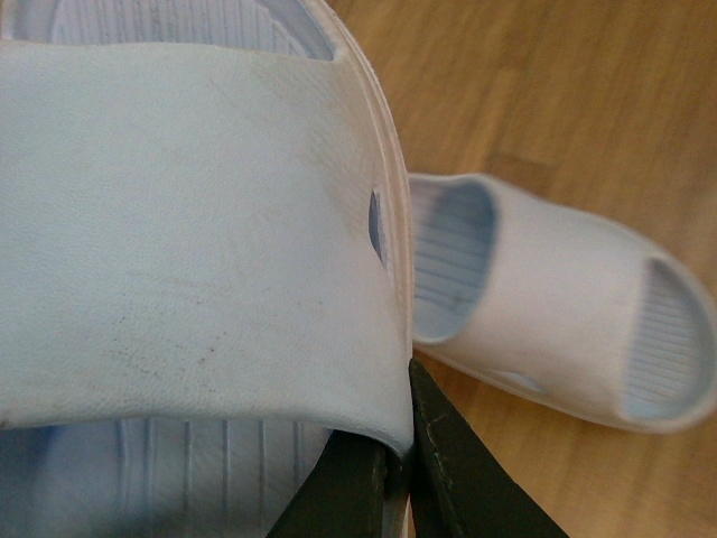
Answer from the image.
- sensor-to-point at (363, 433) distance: 6.9 cm
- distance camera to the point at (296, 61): 8.6 cm
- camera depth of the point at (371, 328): 7.7 cm
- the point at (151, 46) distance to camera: 8.0 cm
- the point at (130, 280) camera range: 6.2 cm
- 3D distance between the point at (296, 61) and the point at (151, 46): 2.6 cm
